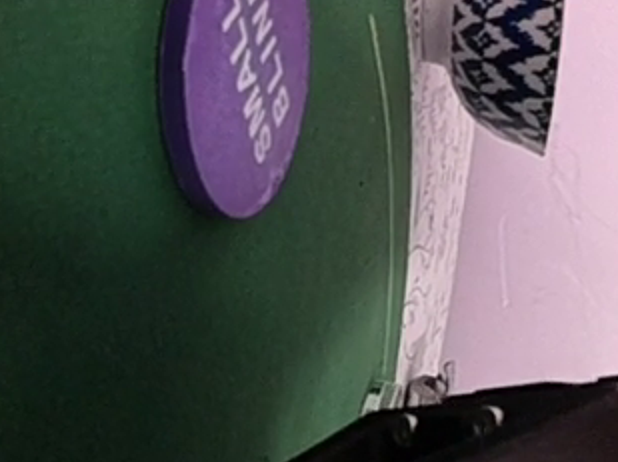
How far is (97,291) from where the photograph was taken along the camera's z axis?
75mm

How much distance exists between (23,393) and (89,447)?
0.053 ft

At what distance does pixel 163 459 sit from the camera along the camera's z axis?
0.095 meters

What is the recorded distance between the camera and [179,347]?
9.6 cm

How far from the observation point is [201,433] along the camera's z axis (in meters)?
0.108

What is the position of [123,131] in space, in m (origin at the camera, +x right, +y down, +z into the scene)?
(-0.021, -0.012, 0.076)

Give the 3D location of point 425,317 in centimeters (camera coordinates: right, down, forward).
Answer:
(7.4, 5.4, 43.0)

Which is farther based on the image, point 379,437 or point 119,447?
point 379,437

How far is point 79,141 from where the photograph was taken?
0.068 m

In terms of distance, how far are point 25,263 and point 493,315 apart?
2.111 feet

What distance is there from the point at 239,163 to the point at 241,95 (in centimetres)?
1.0

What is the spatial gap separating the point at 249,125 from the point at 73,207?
0.038m

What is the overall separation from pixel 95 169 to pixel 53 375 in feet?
0.075

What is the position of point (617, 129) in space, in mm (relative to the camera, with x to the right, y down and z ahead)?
(303, -106, 625)

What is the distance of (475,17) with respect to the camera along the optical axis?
0.243 metres

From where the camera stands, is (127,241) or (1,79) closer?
(1,79)

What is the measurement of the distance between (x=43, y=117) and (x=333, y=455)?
8.4 cm

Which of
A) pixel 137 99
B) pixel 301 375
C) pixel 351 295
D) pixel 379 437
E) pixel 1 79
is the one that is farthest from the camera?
pixel 351 295

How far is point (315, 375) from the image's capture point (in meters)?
0.175

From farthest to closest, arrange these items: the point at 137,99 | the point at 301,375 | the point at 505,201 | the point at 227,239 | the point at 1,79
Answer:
the point at 505,201 → the point at 301,375 → the point at 227,239 → the point at 137,99 → the point at 1,79

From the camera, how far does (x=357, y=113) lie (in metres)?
0.178

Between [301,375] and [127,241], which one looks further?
[301,375]

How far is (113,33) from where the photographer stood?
71 mm
